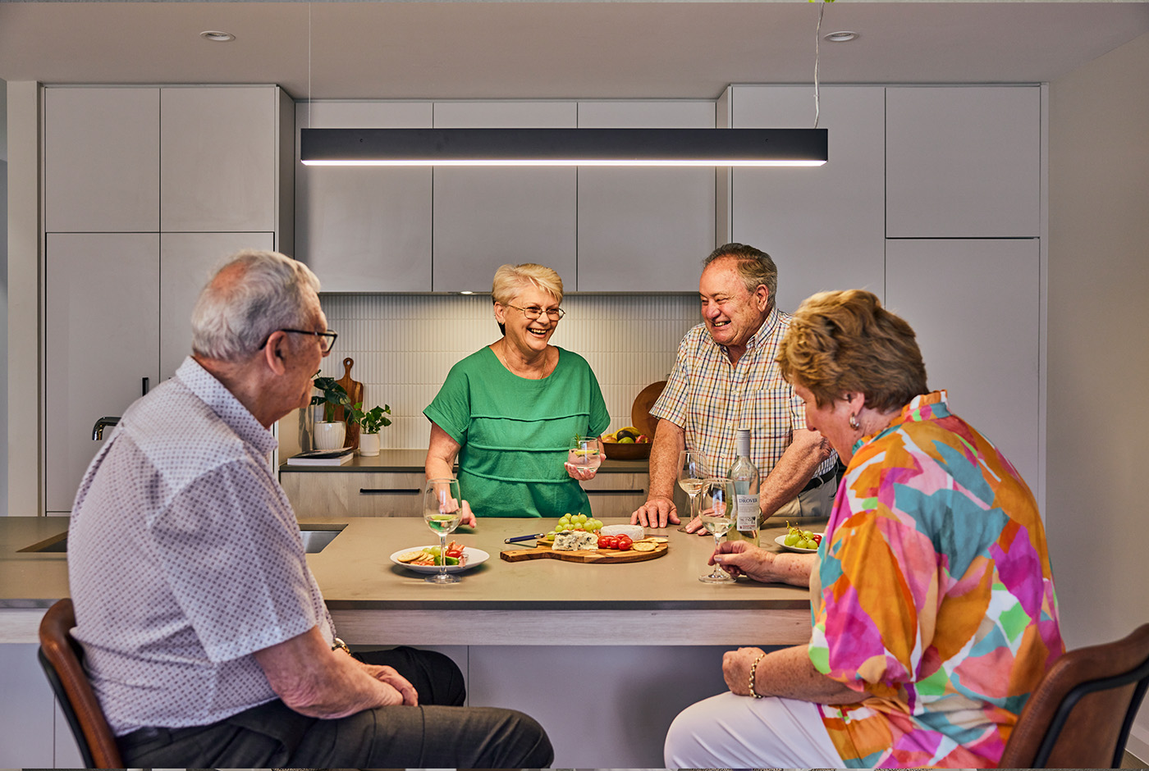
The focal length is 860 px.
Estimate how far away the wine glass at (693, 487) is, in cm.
208.8
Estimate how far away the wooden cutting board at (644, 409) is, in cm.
430.9
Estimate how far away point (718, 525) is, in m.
1.872
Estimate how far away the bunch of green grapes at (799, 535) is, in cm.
201.4
